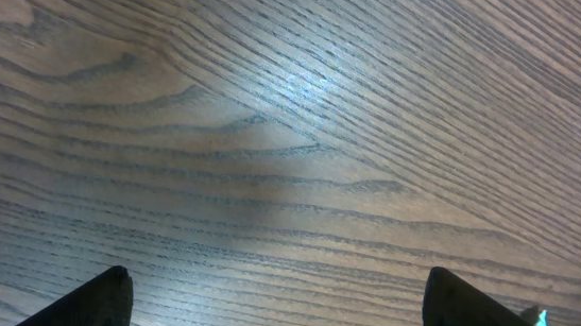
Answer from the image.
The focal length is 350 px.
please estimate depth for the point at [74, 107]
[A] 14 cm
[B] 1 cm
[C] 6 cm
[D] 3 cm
A
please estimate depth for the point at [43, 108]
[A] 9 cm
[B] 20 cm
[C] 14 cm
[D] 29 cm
C
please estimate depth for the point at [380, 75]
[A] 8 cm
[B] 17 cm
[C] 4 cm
B
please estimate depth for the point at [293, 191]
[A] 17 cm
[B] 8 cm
A
